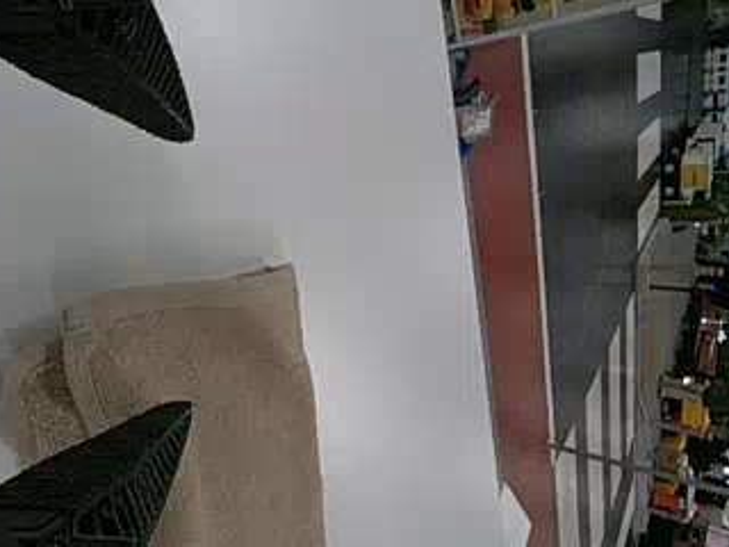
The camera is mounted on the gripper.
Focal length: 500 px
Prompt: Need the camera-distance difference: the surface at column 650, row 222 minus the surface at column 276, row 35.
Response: approx. 649 cm

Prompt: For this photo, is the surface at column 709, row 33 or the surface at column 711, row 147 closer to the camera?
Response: the surface at column 711, row 147

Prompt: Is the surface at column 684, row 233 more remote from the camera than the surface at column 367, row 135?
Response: yes

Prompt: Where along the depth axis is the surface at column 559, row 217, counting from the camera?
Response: approx. 353 cm

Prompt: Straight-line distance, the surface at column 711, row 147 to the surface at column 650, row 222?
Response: approx. 212 cm

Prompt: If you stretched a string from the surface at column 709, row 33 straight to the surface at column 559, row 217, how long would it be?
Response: approx. 1130 cm

